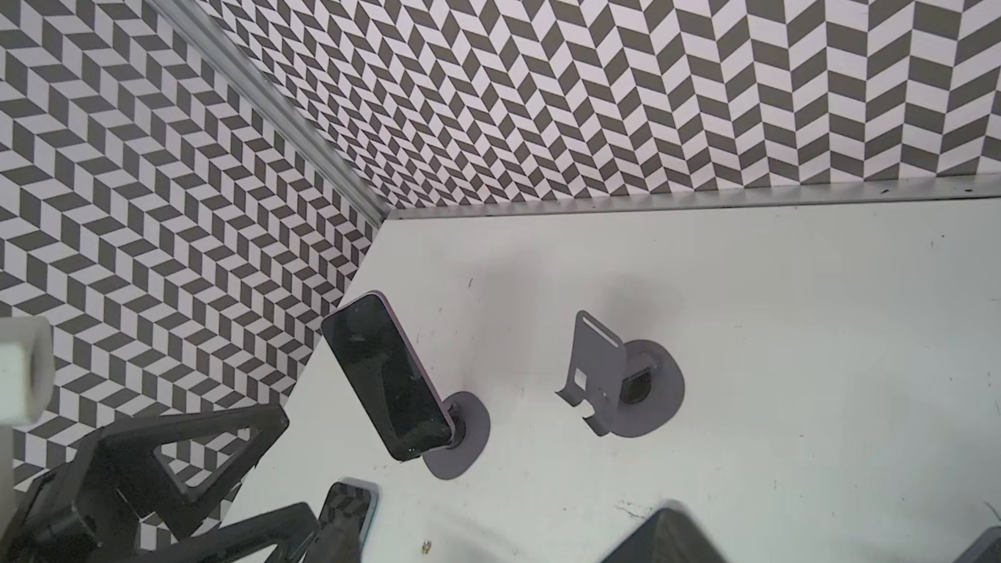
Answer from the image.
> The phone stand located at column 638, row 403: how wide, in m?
Close to 0.097 meters.
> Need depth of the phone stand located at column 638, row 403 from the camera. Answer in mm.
Around 431 millimeters.
